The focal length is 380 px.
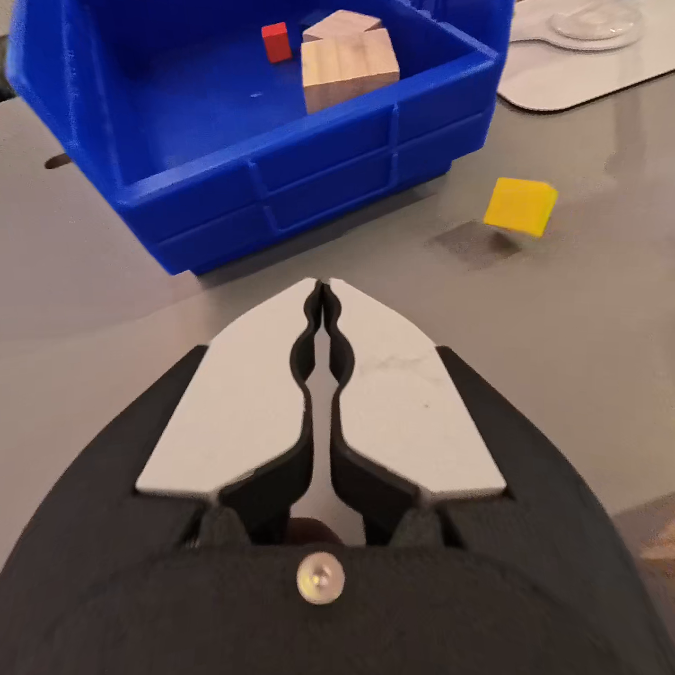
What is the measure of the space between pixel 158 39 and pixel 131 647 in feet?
1.479

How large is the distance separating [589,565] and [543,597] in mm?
12

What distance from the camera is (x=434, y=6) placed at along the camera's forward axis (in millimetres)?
205

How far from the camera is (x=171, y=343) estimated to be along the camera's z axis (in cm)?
21.6

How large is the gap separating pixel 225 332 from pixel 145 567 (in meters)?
0.057

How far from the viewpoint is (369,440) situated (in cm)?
7.3

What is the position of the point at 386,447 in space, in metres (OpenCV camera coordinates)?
(0.009, 0.020, 0.072)

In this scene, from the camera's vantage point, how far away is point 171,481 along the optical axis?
0.065 metres

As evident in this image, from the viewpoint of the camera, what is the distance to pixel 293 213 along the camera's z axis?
20.5cm

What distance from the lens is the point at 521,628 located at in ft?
0.158

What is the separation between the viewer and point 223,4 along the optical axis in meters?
0.332

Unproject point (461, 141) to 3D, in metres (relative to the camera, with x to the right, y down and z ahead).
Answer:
(0.071, -0.115, 0.216)

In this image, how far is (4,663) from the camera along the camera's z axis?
4.6 cm

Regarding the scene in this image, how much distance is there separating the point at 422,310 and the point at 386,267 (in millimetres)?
36

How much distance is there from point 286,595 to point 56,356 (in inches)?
9.22

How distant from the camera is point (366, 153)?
0.194 m

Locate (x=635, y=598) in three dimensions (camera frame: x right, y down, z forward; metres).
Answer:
(0.039, 0.034, 0.055)

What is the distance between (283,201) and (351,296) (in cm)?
10.7
